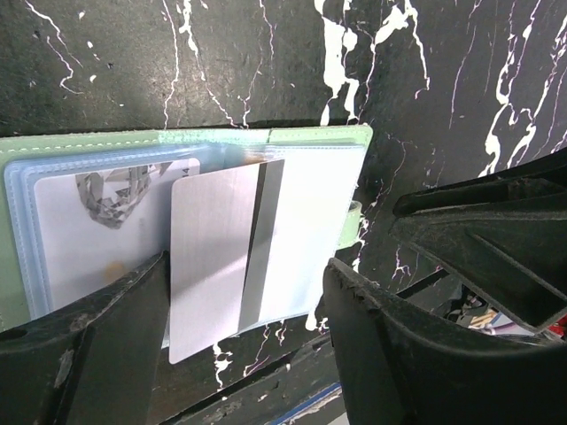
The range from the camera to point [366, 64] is 16.9 centimetres.
